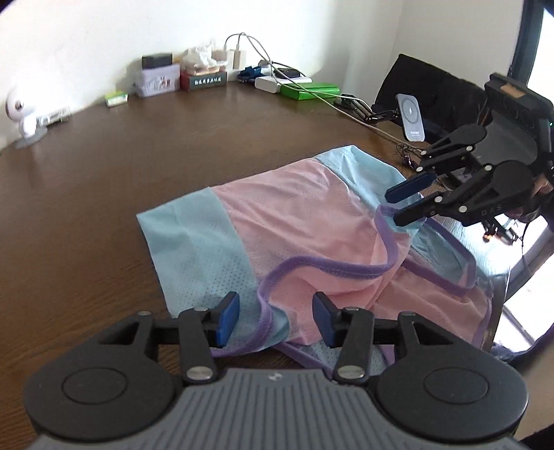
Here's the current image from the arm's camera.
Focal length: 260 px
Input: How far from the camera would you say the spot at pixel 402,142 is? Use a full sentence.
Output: In this image, the depth of the spot at pixel 402,142 is roughly 17.5in.
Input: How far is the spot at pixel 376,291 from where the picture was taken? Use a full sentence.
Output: The image puts the spot at pixel 376,291 at a depth of 6.9in.
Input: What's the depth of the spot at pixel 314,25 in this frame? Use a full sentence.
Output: Measured from the camera, the spot at pixel 314,25 is 26.7in away.
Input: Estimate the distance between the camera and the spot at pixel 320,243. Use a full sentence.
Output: The image puts the spot at pixel 320,243 at a depth of 8.2in.
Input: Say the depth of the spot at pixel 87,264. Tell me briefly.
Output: The spot at pixel 87,264 sits 7.0in from the camera.
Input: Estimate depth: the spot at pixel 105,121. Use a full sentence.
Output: The estimated depth of the spot at pixel 105,121 from the camera is 14.9in.
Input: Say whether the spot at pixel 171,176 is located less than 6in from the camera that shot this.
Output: no
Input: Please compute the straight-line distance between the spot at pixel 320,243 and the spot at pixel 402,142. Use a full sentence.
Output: Between the spot at pixel 320,243 and the spot at pixel 402,142, the distance is 14.5in.
